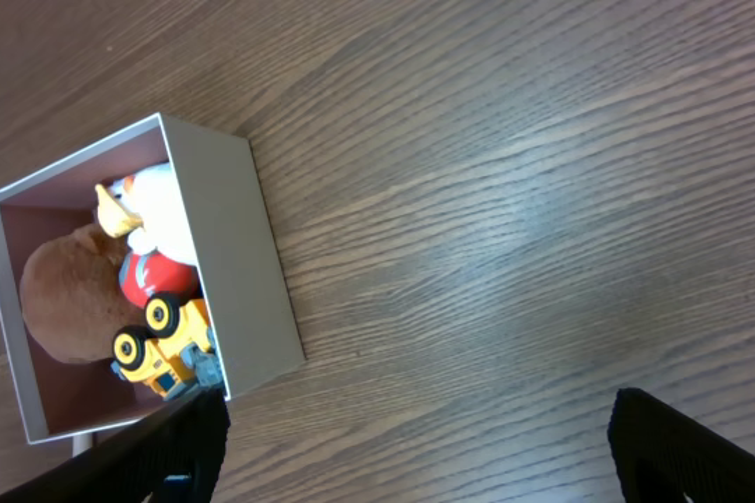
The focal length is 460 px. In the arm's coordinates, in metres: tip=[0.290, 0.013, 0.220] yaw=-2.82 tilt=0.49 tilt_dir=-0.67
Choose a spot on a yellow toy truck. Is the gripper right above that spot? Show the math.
Yellow toy truck: pixel (165, 358)
Going straight down, the gripper lands at: (506, 291)
Error right in the picture ≈ -0.245 m
Error up in the picture ≈ -0.054 m
Picture right, in the arm's axes = (cos(yaw), sin(yaw)) = (cos(-2.82), sin(-2.82)) = (-0.949, -0.316)
Picture up, in the arm's axes = (-sin(yaw), cos(yaw)) = (0.316, -0.949)
Move = error right · picture right + error up · picture up = -0.245 · (-0.949, -0.316) + (-0.054) · (0.316, -0.949) = (0.215, 0.129) m
Target = tip + move = (0.290, 0.013) + (0.215, 0.129) = (0.505, 0.142) m
Distance to move = √(0.215² + 0.129²) = 0.251 m
Lined up (within 0.02 m)? 0.251 ≥ 0.02, so no
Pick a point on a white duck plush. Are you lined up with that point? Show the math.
White duck plush: pixel (140, 203)
Going straight down, the gripper lands at: (506, 291)
Error right in the picture ≈ -0.271 m
Error up in the picture ≈ 0.062 m
Picture right, in the arm's axes = (cos(yaw), sin(yaw)) = (cos(-2.82), sin(-2.82)) = (-0.949, -0.316)
Picture up, in the arm's axes = (-sin(yaw), cos(yaw)) = (0.316, -0.949)
Move = error right · picture right + error up · picture up = -0.271 · (-0.949, -0.316) + 0.062 · (0.316, -0.949) = (0.277, 0.027) m
Target = tip + move = (0.290, 0.013) + (0.277, 0.027) = (0.567, 0.040) m
Distance to move = √(0.277² + 0.027²) = 0.278 m
Lined up (within 0.02 m)? 0.278 ≥ 0.02, so no
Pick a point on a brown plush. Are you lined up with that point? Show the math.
Brown plush: pixel (77, 308)
Going straight down, the gripper lands at: (506, 291)
Error right in the picture ≈ -0.316 m
Error up in the picture ≈ -0.019 m
Picture right, in the arm's axes = (cos(yaw), sin(yaw)) = (cos(-2.82), sin(-2.82)) = (-0.949, -0.316)
Picture up, in the arm's axes = (-sin(yaw), cos(yaw)) = (0.316, -0.949)
Move = error right · picture right + error up · picture up = -0.316 · (-0.949, -0.316) + (-0.019) · (0.316, -0.949) = (0.294, 0.118) m
Target = tip + move = (0.290, 0.013) + (0.294, 0.118) = (0.584, 0.131) m
Distance to move = √(0.294² + 0.118²) = 0.317 m
Lined up (within 0.02 m)? 0.317 ≥ 0.02, so no
